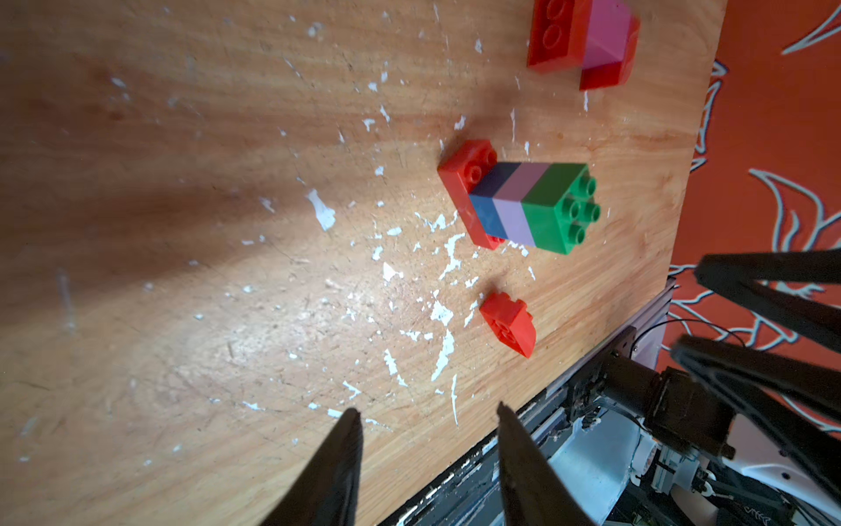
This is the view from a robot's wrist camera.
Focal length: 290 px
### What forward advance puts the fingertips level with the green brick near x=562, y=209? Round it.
0.07 m forward.

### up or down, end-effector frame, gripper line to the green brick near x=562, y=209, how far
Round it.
Around 0.04 m up, I think.

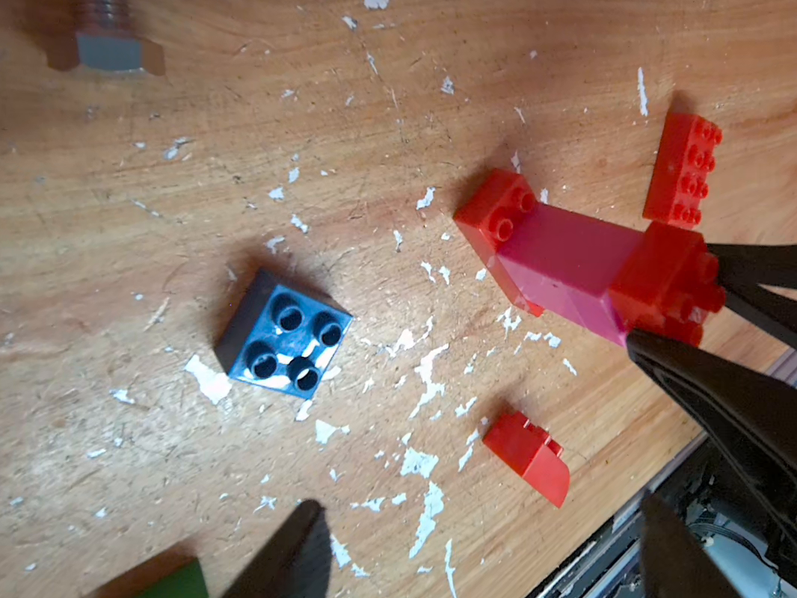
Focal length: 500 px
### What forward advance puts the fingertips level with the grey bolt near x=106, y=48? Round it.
0.06 m forward.

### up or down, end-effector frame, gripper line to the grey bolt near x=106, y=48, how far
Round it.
Around 0.07 m up, I think.

